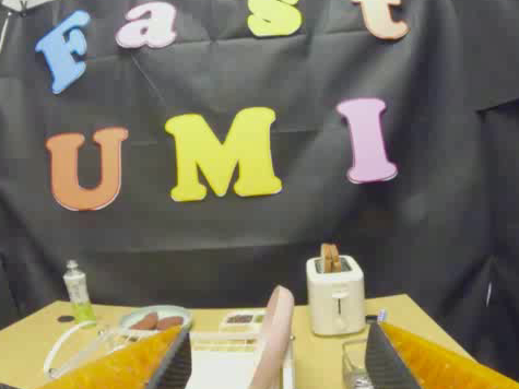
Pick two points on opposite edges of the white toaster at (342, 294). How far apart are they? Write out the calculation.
Real size: about 12.4 cm
Edges: (308, 297), (363, 293)
Size in the image = sqrt((363 - 308)^2 + (297 - 293)^2) = 55 px
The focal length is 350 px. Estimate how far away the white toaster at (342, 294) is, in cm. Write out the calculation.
Depth = focal length * real size / size in the image = 350 * 12.4 / 55 = 78.9 cm
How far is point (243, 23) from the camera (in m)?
1.06
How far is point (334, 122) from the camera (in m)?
1.08
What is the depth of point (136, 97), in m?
1.05
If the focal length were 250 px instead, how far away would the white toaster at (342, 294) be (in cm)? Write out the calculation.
Depth = focal length * real size / size in the image = 250 * 12.4 / 55 = 56.4 cm
